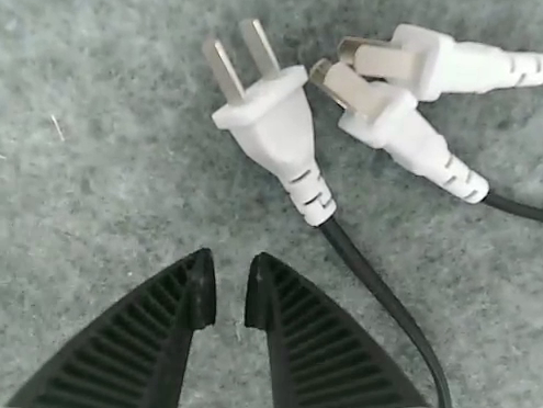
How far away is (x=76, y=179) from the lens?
0.13 metres

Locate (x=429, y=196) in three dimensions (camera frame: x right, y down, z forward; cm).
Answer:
(4.3, -0.2, 13.7)

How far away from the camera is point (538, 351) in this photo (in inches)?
5.78

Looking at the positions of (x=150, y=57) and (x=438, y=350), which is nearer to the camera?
(x=150, y=57)

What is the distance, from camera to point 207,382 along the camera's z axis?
0.475 feet

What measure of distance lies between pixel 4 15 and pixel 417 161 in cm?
10.9

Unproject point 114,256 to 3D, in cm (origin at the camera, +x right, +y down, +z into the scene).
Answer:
(-4.3, 1.4, 13.6)

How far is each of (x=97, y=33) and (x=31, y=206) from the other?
0.05 m

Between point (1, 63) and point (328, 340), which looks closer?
point (328, 340)

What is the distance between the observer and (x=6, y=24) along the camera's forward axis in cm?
12.2

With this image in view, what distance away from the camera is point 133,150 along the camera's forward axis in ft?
0.43

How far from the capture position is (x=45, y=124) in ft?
0.42

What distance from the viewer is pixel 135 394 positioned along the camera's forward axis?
0.08 m

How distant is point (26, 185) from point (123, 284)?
37mm

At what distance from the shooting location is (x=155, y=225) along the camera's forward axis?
135 mm

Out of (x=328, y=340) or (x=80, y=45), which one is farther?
(x=80, y=45)

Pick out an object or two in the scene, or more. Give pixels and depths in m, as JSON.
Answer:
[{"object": "two-prong plug", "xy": [267, 127], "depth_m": 0.114}]

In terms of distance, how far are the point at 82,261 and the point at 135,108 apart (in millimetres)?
45
